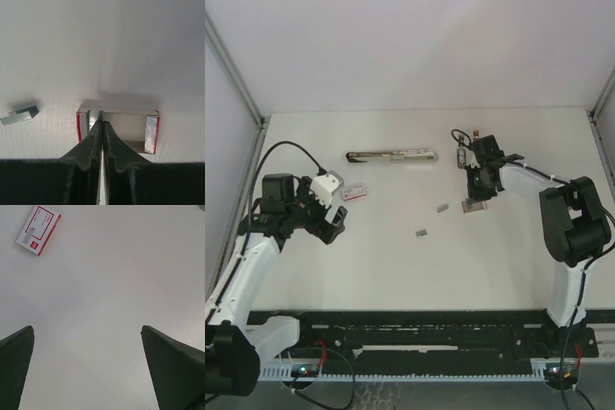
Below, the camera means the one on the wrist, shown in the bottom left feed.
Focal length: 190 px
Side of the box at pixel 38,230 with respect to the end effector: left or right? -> left
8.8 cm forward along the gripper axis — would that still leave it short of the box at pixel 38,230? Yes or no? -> Yes.
